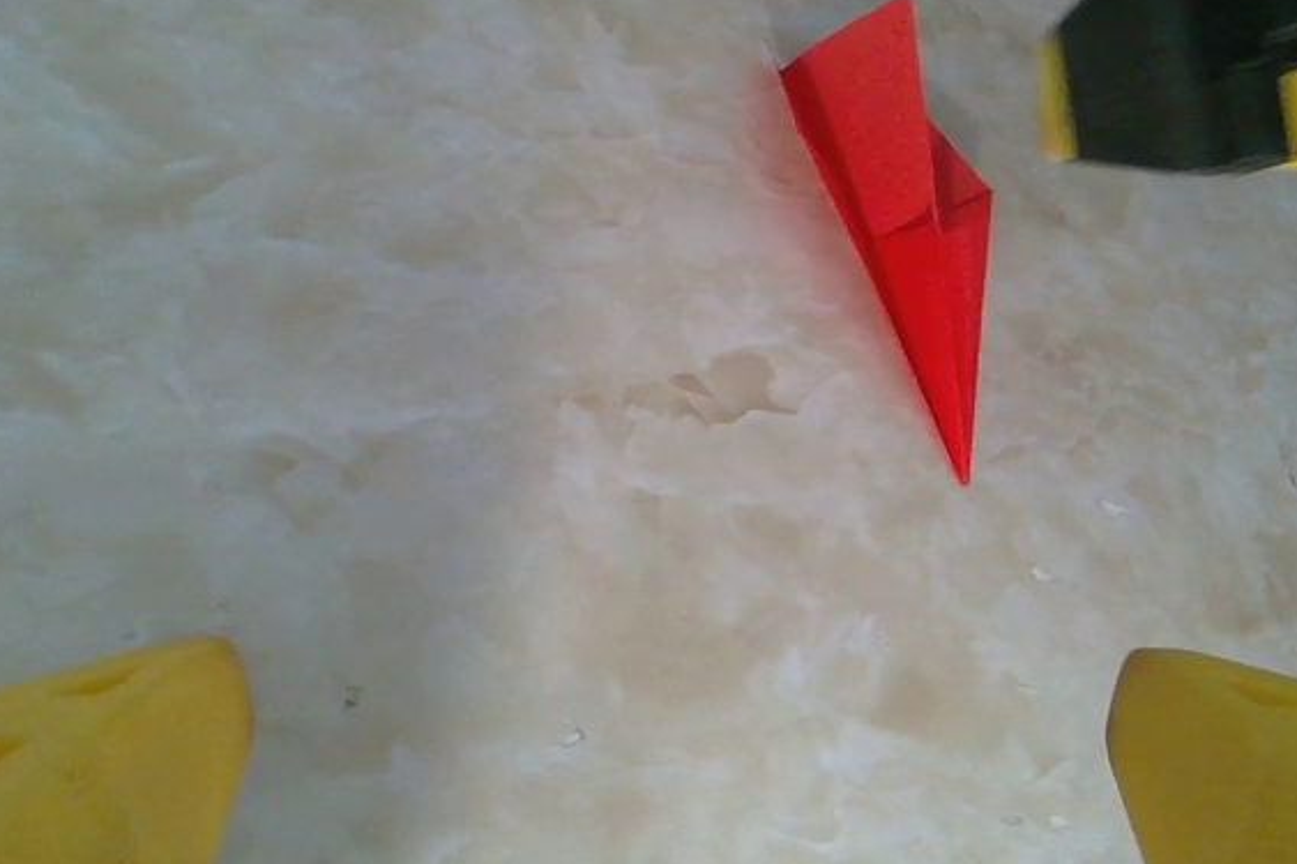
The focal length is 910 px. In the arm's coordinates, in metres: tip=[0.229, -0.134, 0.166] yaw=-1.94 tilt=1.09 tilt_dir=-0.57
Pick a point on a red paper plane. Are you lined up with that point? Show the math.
Red paper plane: pixel (913, 203)
Spot straight below the gripper: (436, 849)
Error right in the picture ≈ 0.142 m
Error up in the picture ≈ 0.226 m
Picture right, in the arm's axes = (cos(yaw), sin(yaw)) = (cos(-1.94), sin(-1.94)) = (-0.361, -0.933)
Picture up, in the arm's axes = (-sin(yaw), cos(yaw)) = (0.933, -0.361)
Move = error right * picture right + error up * picture up = 0.142 * (-0.361, -0.933) + 0.226 * (0.933, -0.361) = (0.160, -0.214) m
Goal = tip + move = (0.229, -0.134) + (0.160, -0.214) = (0.389, -0.348) m
Distance to move = sqrt(0.160^2 + (-0.214)^2) = 0.267 m
Lined up (within 0.02 m)? 0.267 >= 0.02, so no
